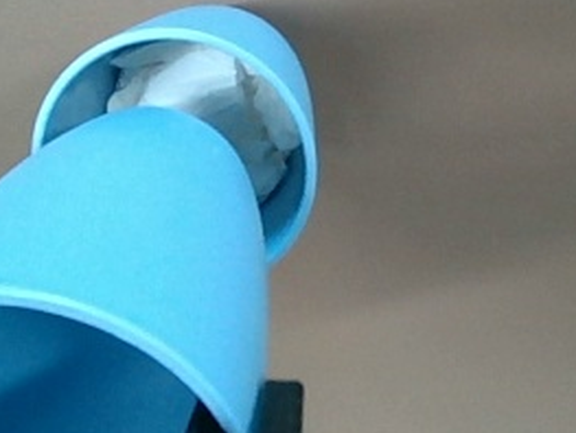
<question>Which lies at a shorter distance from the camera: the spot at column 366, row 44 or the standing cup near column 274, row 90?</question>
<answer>The standing cup near column 274, row 90.</answer>
